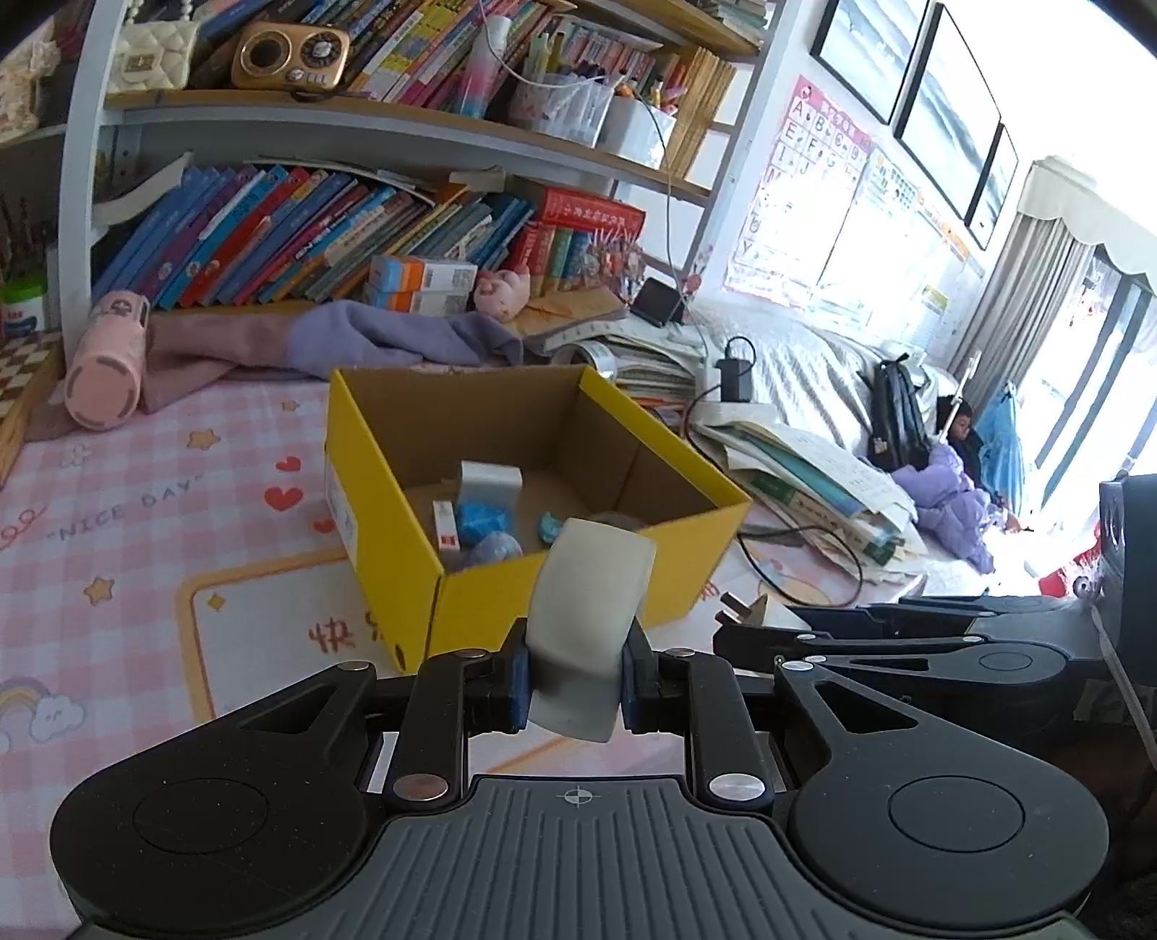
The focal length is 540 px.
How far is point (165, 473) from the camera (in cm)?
36.5
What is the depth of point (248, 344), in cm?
49.3
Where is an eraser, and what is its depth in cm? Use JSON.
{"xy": [584, 630], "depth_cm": 11.4}
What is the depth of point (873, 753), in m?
0.061
